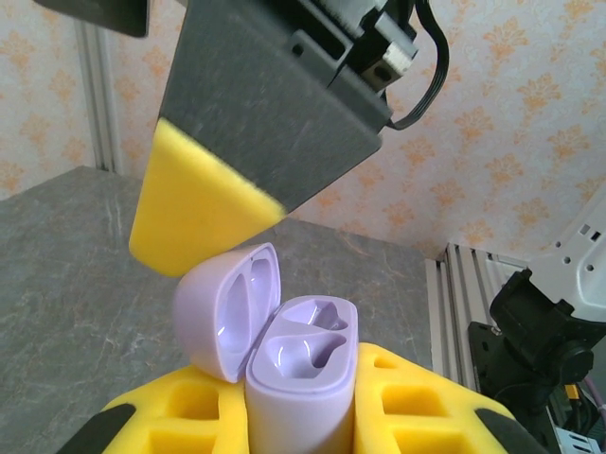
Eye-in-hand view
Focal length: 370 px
> Using depth, how far is the pale lavender charging case @ (301, 383) from point (328, 245)? (Unit: centimetres)
About 57.6 cm.
> Which of these two is further from the camera: point (354, 318), point (37, 115)?
Point (37, 115).
> I want to know how far the pale lavender charging case @ (301, 383) is from the camera. (Unit: centimetres)
About 6.2 cm.
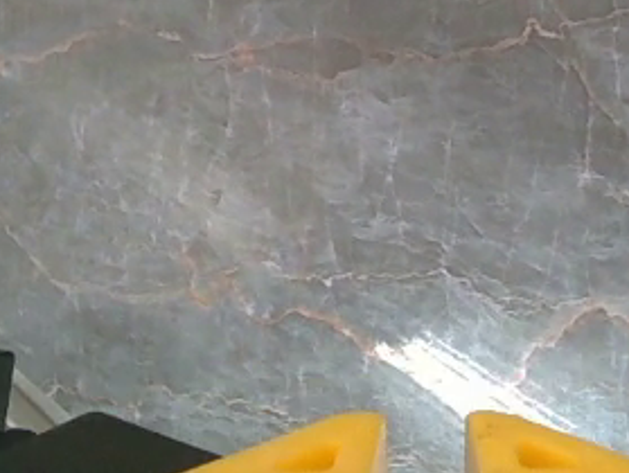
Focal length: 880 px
> Using depth, how far is point (228, 73) from point (447, 188)? (Unit: centimetres)
About 11.1 cm.
> Which of these two is further from the camera: point (422, 104), point (228, 73)?
Point (228, 73).
> I want to know how far point (86, 61) is from the camera. (Unit: centimetres)
About 41.2 cm.
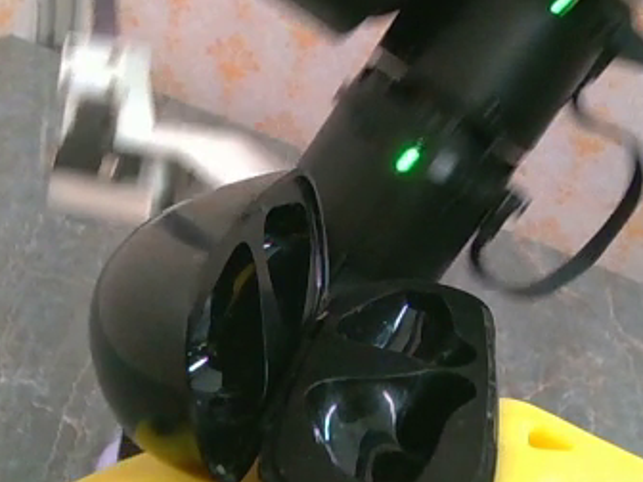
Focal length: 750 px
> Using depth, how far is point (337, 335) from the black charging case @ (339, 379)? (Unit: centimetres)
About 1.0 cm.
> Which of these two is further from the camera: point (196, 106), the black charging case @ (339, 379)?
Point (196, 106).
> I want to know how far point (590, 21) is from the camera. (Unit: centimetres)
About 19.6 cm.
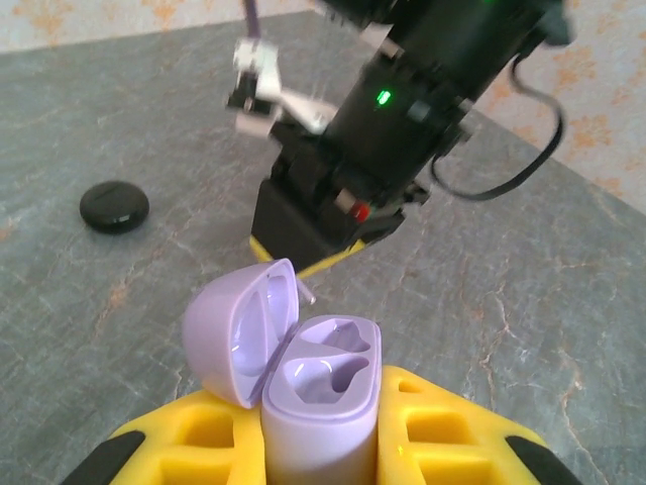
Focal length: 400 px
> Using depth, how far is point (252, 196) from point (357, 391)? (Unit: centimetres)
About 31.8 cm.
> Which of these two is further from the camera: point (26, 422), point (252, 196)?
Point (252, 196).
> I want to know how far point (402, 268) is from the camera. (Unit: centimetres)
About 35.6 cm.
